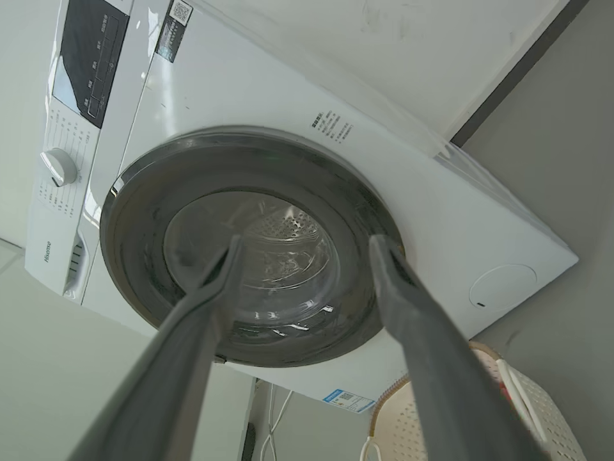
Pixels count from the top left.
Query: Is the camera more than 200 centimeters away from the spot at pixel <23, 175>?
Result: Nope.
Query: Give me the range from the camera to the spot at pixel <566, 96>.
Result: 73.6 centimeters.
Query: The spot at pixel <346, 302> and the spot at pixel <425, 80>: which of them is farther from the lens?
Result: The spot at pixel <425, 80>.
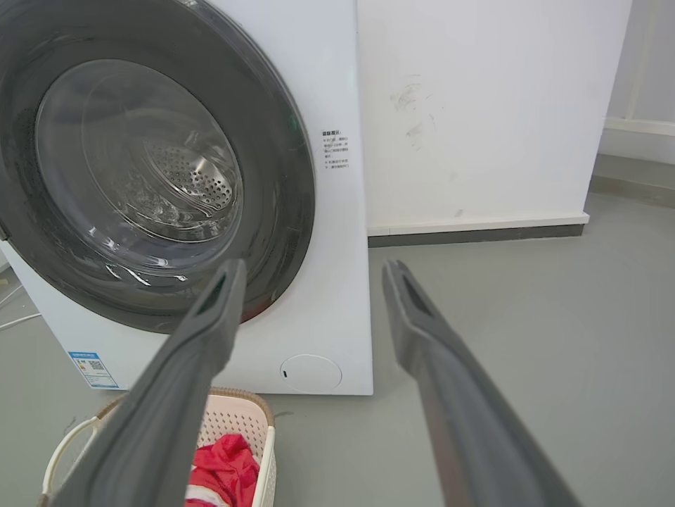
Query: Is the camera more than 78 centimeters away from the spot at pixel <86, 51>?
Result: Nope.
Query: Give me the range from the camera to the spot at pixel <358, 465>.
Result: 59.6 centimeters.
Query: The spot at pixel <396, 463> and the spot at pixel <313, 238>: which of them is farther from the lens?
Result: The spot at pixel <396, 463>.
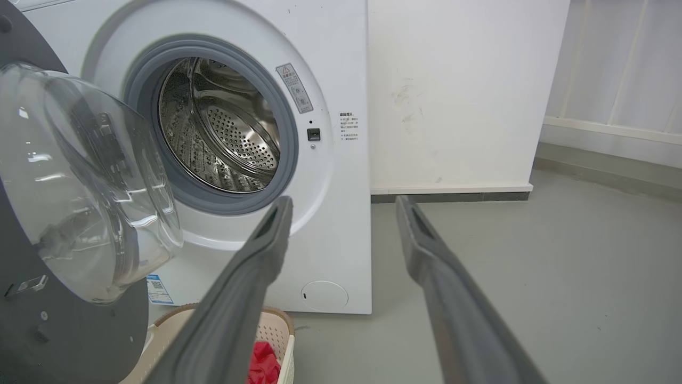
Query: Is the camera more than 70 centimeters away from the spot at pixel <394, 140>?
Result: Yep.
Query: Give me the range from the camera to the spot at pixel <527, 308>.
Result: 67.1 centimeters.
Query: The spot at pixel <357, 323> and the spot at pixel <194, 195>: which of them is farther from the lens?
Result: The spot at pixel <357, 323>.
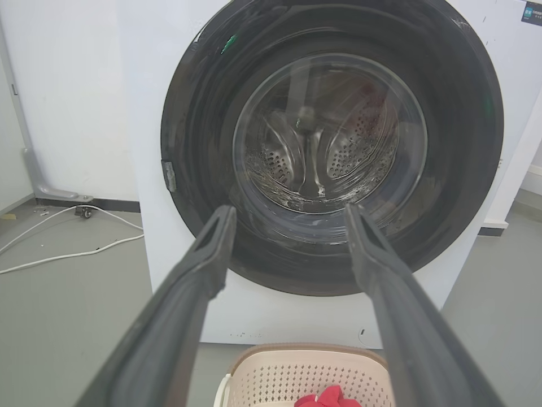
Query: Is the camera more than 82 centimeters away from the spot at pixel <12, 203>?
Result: Yep.
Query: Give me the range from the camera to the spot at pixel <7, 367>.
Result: 61.3 centimeters.
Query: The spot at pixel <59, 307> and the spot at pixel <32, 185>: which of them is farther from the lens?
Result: The spot at pixel <32, 185>.
